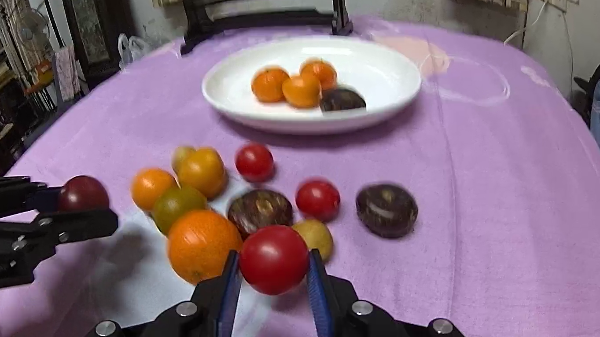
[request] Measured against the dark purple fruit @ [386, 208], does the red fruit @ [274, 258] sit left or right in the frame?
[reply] left
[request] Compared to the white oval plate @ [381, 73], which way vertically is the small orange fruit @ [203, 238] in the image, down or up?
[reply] down
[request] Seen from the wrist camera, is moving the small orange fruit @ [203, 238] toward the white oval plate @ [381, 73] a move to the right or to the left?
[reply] right
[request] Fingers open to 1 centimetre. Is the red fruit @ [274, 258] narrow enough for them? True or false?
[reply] false
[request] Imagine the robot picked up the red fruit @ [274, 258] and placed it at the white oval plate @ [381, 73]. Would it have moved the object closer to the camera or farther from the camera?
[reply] farther
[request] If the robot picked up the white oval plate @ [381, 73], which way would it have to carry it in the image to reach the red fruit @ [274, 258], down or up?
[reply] down
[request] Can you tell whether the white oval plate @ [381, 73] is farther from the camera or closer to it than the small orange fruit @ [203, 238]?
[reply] farther
